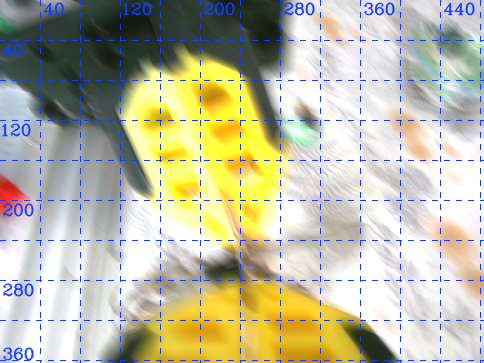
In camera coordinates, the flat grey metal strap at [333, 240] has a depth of one hundred thirty-seven millimetres.
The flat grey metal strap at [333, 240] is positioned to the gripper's right.
